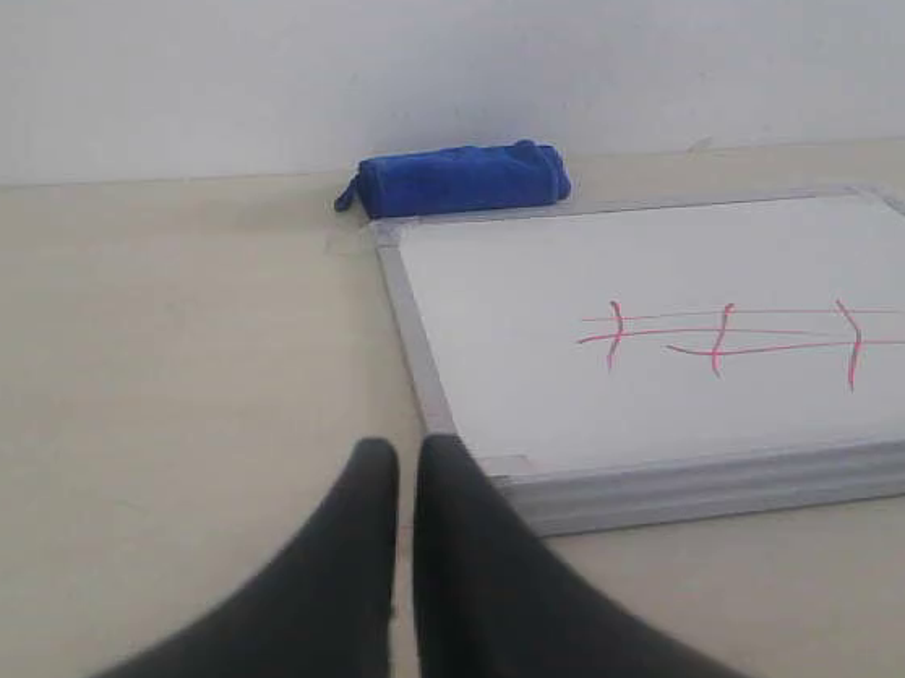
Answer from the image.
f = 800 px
Tell me how long the blue cloth is, end to end. (Unit: cm) Answer: 17.2 cm
Out of the blue cloth and the whiteboard, which one is the farther away? Answer: the blue cloth
